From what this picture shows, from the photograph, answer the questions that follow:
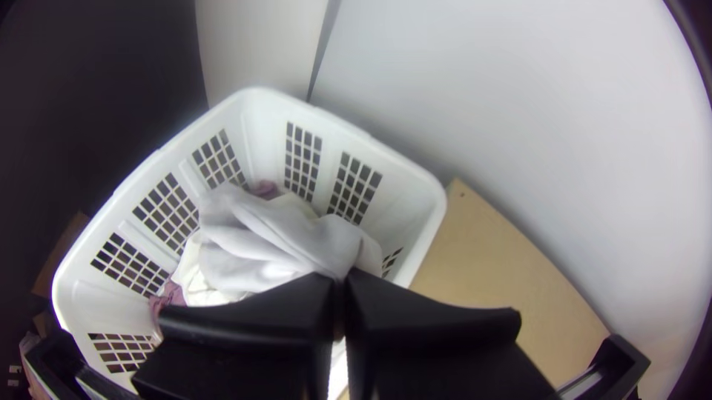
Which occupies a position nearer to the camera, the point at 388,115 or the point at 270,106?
the point at 270,106

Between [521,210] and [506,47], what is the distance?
14.81 inches

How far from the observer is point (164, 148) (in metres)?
0.343

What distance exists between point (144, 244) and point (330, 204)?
38.7 cm

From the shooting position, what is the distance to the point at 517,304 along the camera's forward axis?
13.13 inches

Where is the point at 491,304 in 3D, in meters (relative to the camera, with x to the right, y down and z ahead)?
(0.238, 0.154, 0.325)

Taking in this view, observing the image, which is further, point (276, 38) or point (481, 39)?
point (276, 38)

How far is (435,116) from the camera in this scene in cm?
48.7

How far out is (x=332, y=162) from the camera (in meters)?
0.452

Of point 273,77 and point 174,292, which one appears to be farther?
point 273,77

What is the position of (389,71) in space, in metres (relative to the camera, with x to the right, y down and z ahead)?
(0.106, -0.278, 0.475)

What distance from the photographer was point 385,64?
466 mm

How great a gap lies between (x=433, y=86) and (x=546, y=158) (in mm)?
277

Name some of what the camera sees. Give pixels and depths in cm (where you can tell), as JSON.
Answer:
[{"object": "white cloth", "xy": [205, 284]}, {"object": "white laundry basket", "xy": [256, 92], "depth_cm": 42.7}]

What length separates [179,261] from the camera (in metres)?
0.461

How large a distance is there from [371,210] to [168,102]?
89.4cm

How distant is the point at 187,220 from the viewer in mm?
452

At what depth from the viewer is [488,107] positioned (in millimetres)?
402
